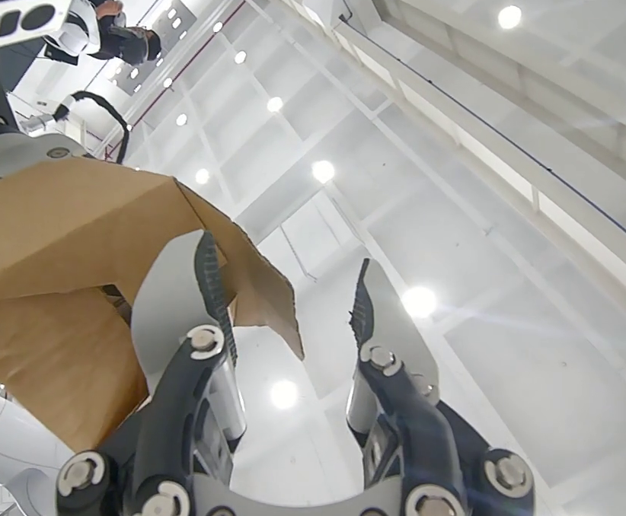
Measured point to point, the spot at 525,28 and the carton seen at 51,288 are 18.2ft apart.
The distance from the camera to the spot at 525,28 is 13.9ft.
From the viewpoint of this photo, the carton seen at 51,288 is 0.3ft away.
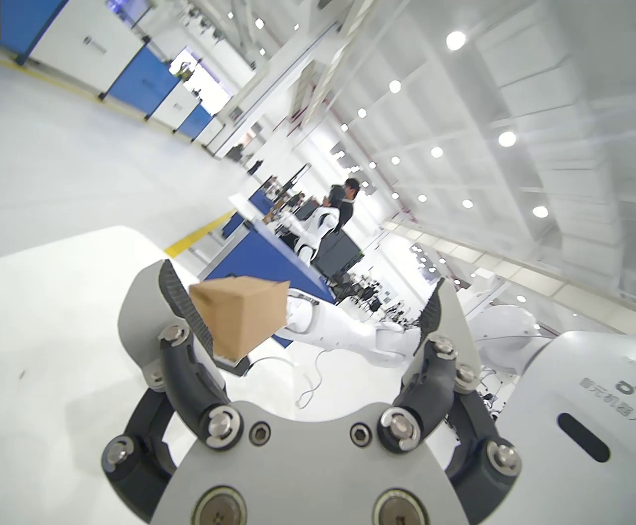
Measured point to point, the carton seen at 239,315 and the spot at 441,302 are 0.7ft apart.
The distance from the camera to the carton seen at 239,315 is 0.9ft.
From the viewpoint of this photo, the spot at 412,13 is 10.5ft away.
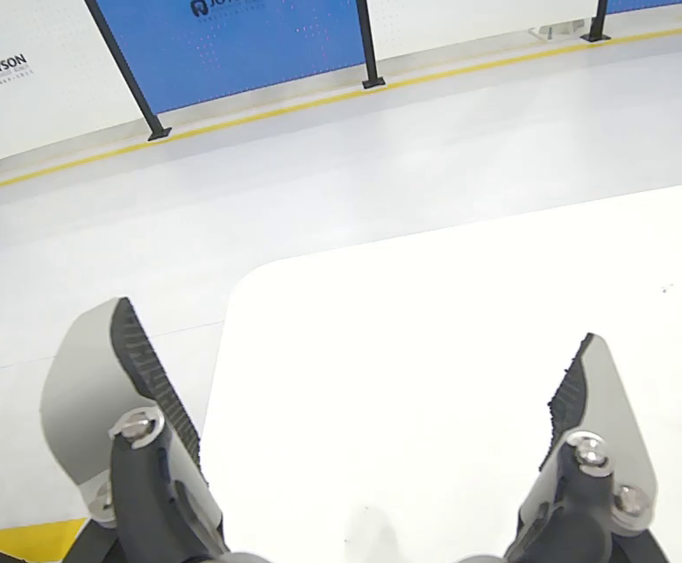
Measured point to point, the spot at 223,394 and the spot at 154,103 are 9.0ft apart.
The distance from the camera to the spot at 654,37 is 8.3ft.
From the viewpoint of this photo, the spot at 455,47 is 8.8ft away.
